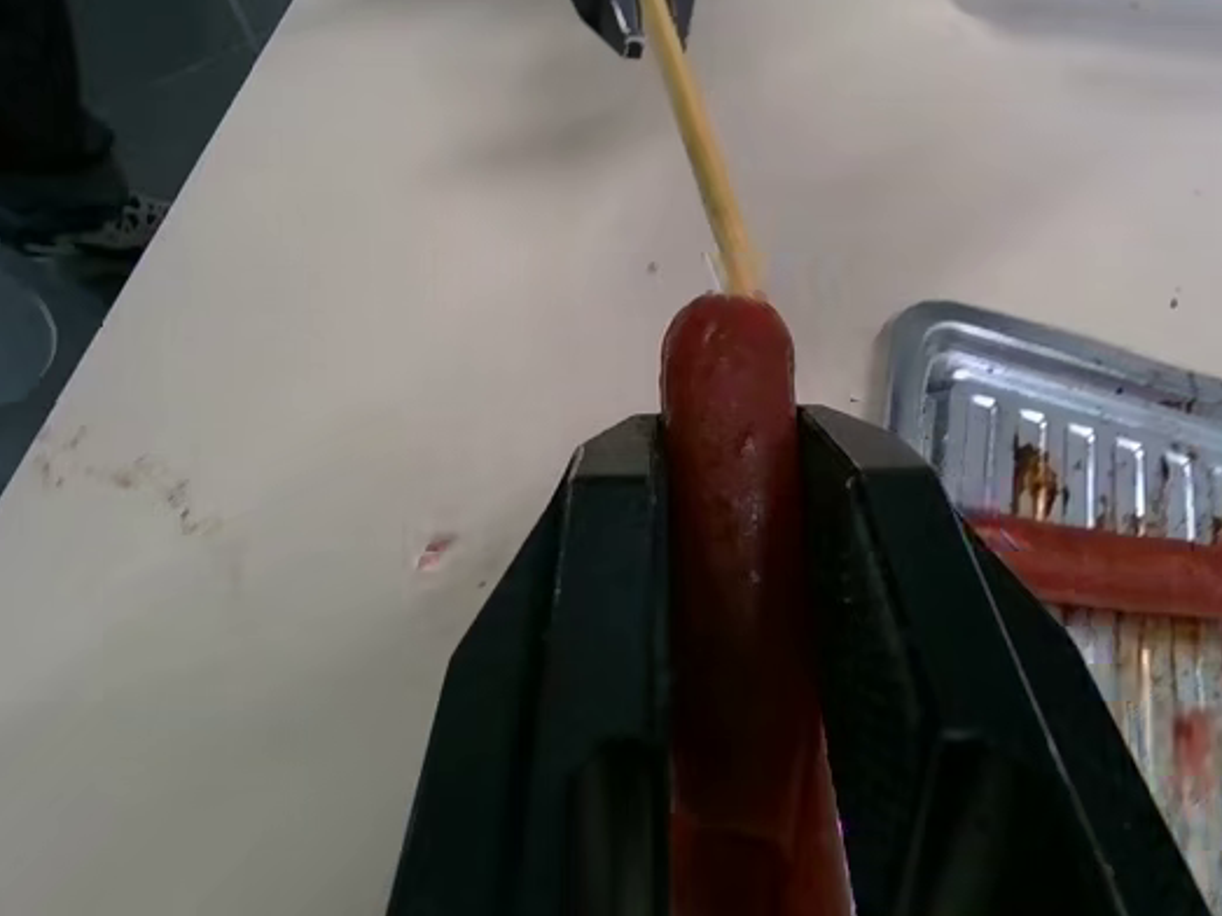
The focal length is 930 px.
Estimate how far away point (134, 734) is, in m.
0.17
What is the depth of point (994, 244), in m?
0.26
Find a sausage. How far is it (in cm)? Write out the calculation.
Pixel: (1066, 564)
Edge pixels: (1150, 613), (1160, 539)
Span in pixels = √((1160 − 1150)² + (613 − 539)²) = 75 px
Physical span ≈ 1.6 cm
Depth = focal length × physical span / span in pixels = 930 × 1.6 / 75 = 19.8 cm
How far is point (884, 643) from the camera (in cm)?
6.4
